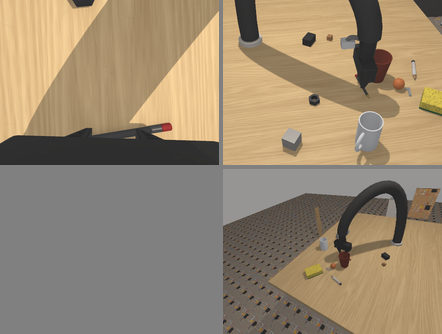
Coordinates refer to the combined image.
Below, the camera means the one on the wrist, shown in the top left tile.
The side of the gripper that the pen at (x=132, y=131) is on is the right.
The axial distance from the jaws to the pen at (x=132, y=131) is 1.0 inches.
